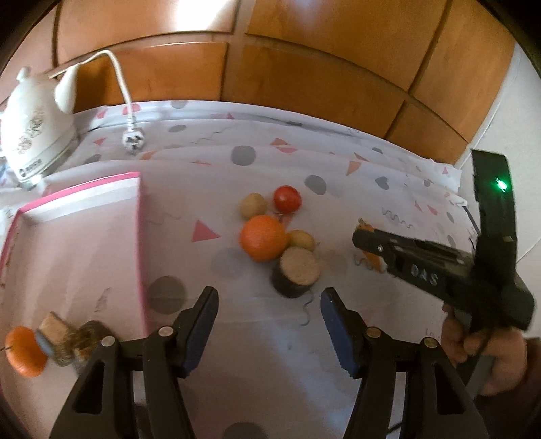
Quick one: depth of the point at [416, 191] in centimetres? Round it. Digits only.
32
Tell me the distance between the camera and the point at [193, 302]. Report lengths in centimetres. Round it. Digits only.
14
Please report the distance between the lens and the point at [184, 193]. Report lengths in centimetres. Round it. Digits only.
20
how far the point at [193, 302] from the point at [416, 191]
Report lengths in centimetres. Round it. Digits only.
41
